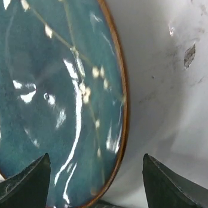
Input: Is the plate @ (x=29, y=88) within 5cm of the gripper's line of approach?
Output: No
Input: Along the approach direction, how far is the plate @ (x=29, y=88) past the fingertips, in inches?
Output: 3.4
